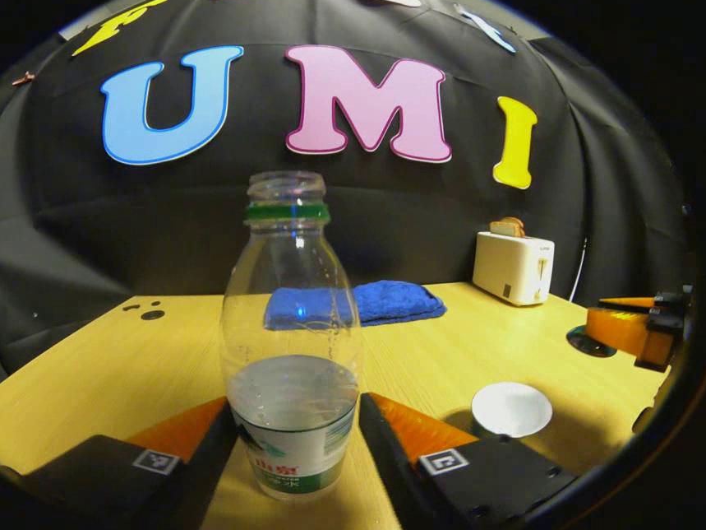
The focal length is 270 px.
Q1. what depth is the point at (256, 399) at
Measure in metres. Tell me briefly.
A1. Its depth is about 0.088 m.

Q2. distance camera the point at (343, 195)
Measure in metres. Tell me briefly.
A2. Roughly 0.523 m from the viewpoint.

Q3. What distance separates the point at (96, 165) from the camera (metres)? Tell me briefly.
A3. The point at (96, 165) sits about 0.319 m away.

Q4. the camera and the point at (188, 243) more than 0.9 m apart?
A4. Nope

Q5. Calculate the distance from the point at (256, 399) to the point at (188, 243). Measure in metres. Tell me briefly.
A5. Estimated: 0.505 m.

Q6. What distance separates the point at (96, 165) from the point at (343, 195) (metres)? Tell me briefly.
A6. Approximately 0.559 m.

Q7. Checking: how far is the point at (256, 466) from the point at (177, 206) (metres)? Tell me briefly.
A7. Somewhere around 0.520 m.

